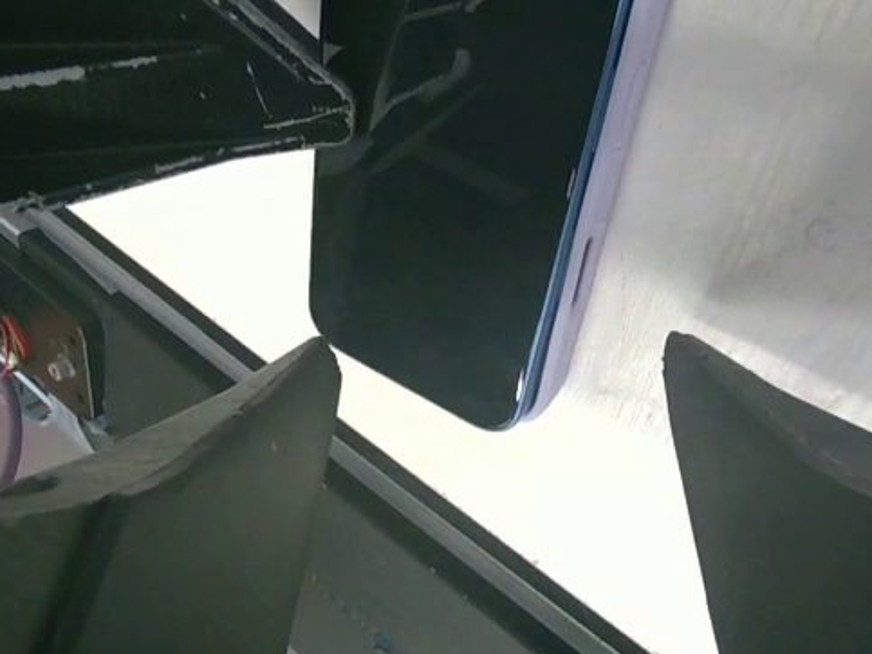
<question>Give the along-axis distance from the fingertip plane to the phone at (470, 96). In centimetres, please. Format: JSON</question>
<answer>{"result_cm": 4.8}</answer>
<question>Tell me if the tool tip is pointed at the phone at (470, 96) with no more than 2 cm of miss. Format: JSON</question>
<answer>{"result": false}</answer>
